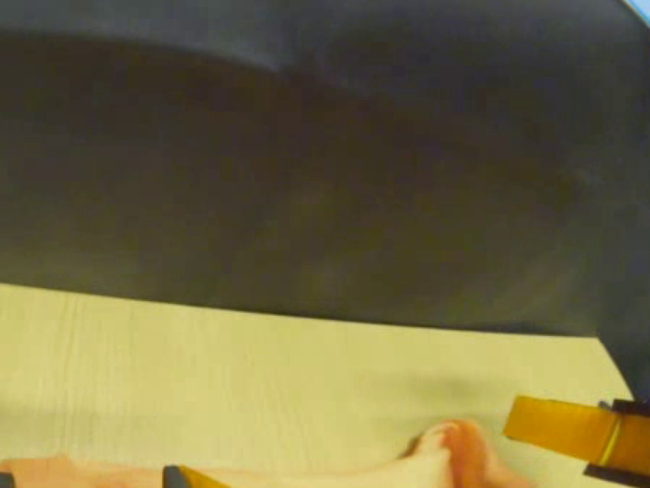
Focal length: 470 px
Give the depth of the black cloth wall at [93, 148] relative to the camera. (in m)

Looks like 0.196 metres.

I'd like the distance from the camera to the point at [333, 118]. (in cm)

Close to 23.2 centimetres.

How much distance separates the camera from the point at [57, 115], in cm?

Looks like 17.8 centimetres.

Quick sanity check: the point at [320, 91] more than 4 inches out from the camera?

Yes.

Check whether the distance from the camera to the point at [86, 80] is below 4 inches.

No.

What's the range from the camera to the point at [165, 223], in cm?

Estimated at 24.2 centimetres.

